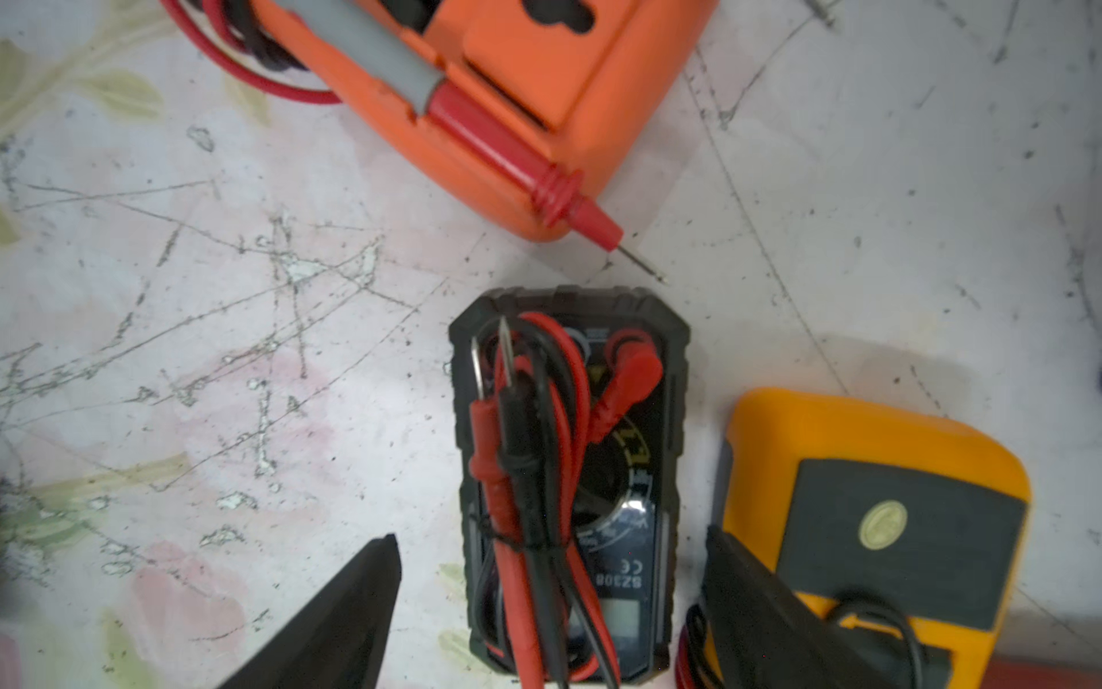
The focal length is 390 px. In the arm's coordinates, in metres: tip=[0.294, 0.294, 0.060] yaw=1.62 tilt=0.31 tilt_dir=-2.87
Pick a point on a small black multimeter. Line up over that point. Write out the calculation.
Small black multimeter: at (567, 477)
Spot straight below the gripper: (548, 557)
Error right in the image ≈ 0.005 m
Error up in the image ≈ 0.023 m
Image right, in the arm's axes = (cos(yaw), sin(yaw)) = (cos(1.62), sin(1.62)) = (-0.049, 0.999)
Image up, in the arm's axes = (-sin(yaw), cos(yaw)) = (-0.999, -0.049)
Move = error right · image right + error up · image up = 0.005 · (-0.049, 0.999) + 0.023 · (-0.999, -0.049) = (-0.023, 0.004) m
New position = tip + move = (0.294, 0.294) + (-0.023, 0.004) = (0.271, 0.298) m
Length of the move = √((-0.023)² + 0.004²) = 0.023 m
Lined up before moving (within 0.02 m)? 0.023 ≥ 0.02, so no
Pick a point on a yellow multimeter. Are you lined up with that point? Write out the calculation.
Yellow multimeter: at (864, 477)
Spot straight below the gripper: (548, 557)
Error right in the image ≈ 0.079 m
Error up in the image ≈ 0.017 m
Image right, in the arm's axes = (cos(yaw), sin(yaw)) = (cos(1.62), sin(1.62)) = (-0.049, 0.999)
Image up, in the arm's axes = (-sin(yaw), cos(yaw)) = (-0.999, -0.049)
Move = error right · image right + error up · image up = 0.079 · (-0.049, 0.999) + 0.017 · (-0.999, -0.049) = (-0.021, 0.078) m
New position = tip + move = (0.294, 0.294) + (-0.021, 0.078) = (0.273, 0.372) m
Length of the move = √((-0.021)² + 0.078²) = 0.081 m
Lined up (within 0.02 m)? 0.081 ≥ 0.02, so no
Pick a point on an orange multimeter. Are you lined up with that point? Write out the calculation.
Orange multimeter: at (536, 89)
Spot straight below the gripper: (548, 557)
Error right in the image ≈ -0.002 m
Error up in the image ≈ 0.099 m
Image right, in the arm's axes = (cos(yaw), sin(yaw)) = (cos(1.62), sin(1.62)) = (-0.049, 0.999)
Image up, in the arm's axes = (-sin(yaw), cos(yaw)) = (-0.999, -0.049)
Move = error right · image right + error up · image up = -0.002 · (-0.049, 0.999) + 0.099 · (-0.999, -0.049) = (-0.099, -0.007) m
New position = tip + move = (0.294, 0.294) + (-0.099, -0.007) = (0.195, 0.287) m
Length of the move = √((-0.099)² + (-0.007)²) = 0.099 m
Lined up (within 0.02 m)? 0.099 ≥ 0.02, so no
